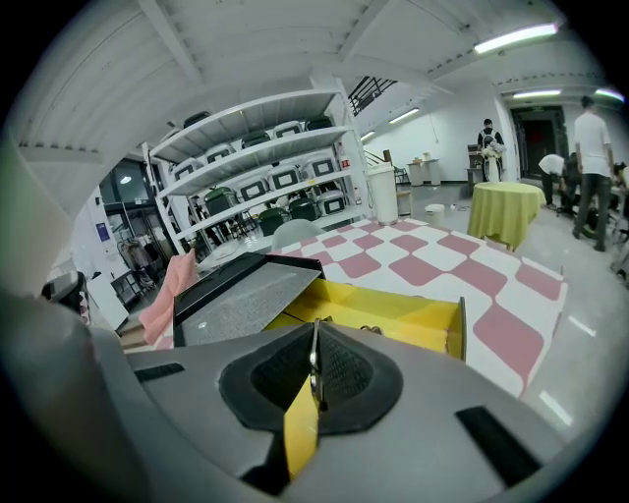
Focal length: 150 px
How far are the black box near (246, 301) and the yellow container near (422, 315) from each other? 0.23 m.
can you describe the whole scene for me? it's a wide fisheye view of a big white indoor space, with a gripper in the foreground over a table with a pink and white checkered cover. an open box with a yellow inside sits on the table, and there's a large white rack full of bins behind it. several people are standing or bending over in the background on the right.
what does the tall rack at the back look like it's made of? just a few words white painted metal
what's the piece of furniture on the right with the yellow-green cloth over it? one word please table
